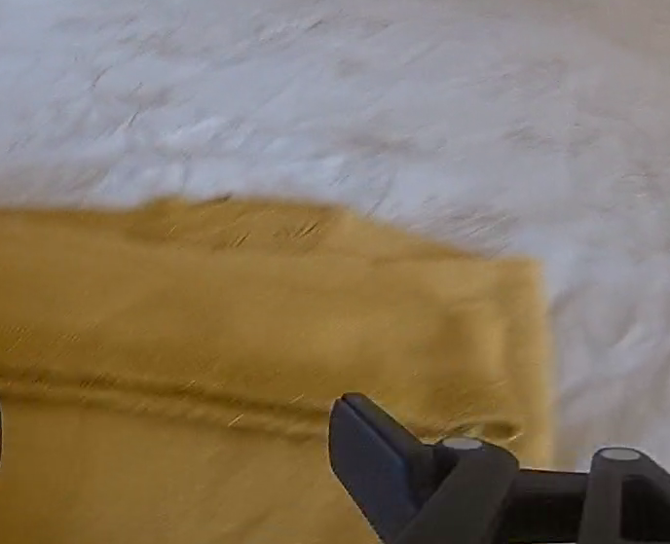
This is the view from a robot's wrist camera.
the point at (13, 503) range from camera: 16.2 cm.
the point at (360, 265)–the point at (370, 443) distance: 15.1 cm.
closest between the point at (654, 214) and the point at (639, 297): The point at (639, 297).
